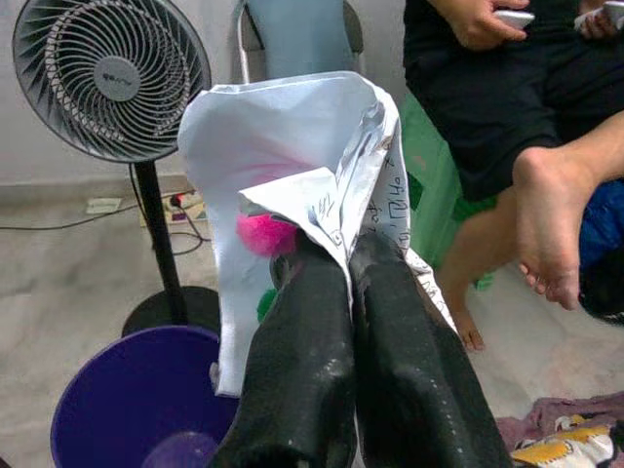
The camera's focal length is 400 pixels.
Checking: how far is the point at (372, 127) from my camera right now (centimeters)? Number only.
9

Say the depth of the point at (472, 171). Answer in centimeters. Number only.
81

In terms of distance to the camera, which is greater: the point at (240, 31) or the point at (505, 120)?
point at (240, 31)

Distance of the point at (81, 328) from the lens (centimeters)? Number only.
101

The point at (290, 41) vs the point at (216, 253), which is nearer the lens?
point at (216, 253)

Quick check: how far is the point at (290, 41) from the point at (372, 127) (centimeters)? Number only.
123

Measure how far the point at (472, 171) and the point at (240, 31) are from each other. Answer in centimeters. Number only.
82

